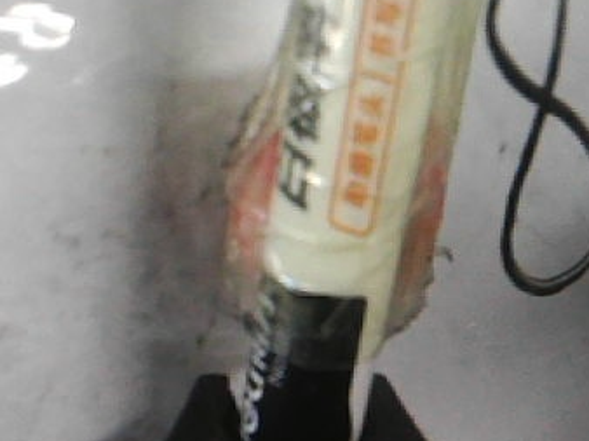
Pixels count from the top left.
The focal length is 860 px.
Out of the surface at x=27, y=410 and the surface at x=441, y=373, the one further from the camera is the surface at x=441, y=373.
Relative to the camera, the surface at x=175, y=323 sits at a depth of 122 mm.
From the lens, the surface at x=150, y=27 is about 108 mm away.
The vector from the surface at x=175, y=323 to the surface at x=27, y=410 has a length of 22 mm.
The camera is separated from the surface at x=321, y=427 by 94 mm.
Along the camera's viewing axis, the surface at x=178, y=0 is 110 mm out.
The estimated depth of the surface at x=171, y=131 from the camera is 114 mm.
